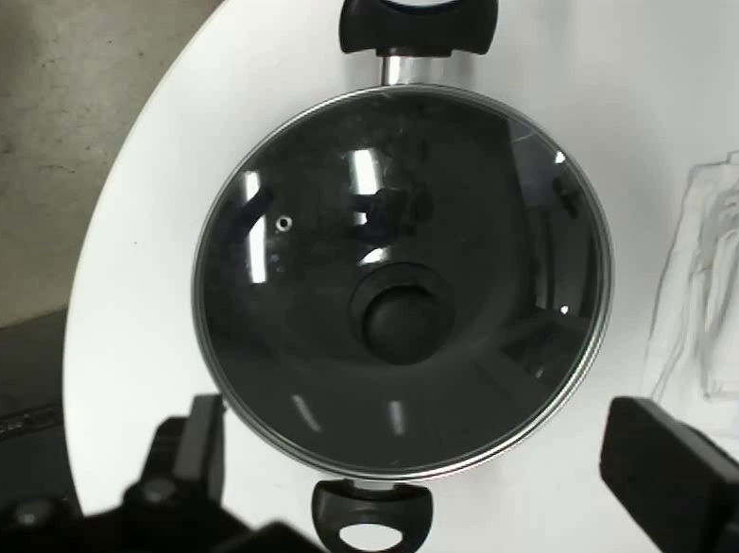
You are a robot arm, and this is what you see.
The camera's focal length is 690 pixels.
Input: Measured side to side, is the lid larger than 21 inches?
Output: no
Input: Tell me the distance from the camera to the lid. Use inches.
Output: about 17.5 inches
